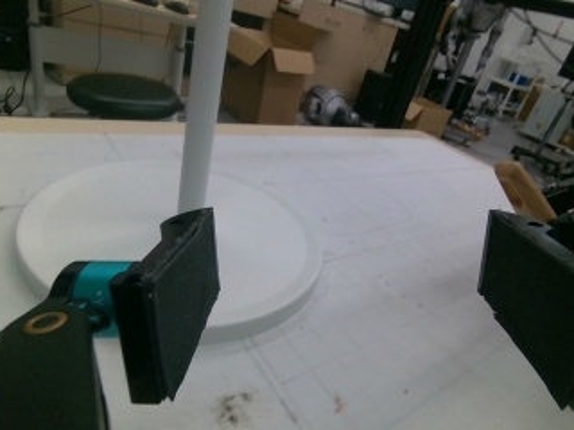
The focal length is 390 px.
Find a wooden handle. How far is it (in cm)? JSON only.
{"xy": [522, 187], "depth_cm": 24.0}
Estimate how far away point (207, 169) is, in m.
0.267
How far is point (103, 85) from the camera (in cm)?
113.6
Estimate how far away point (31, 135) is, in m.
0.365
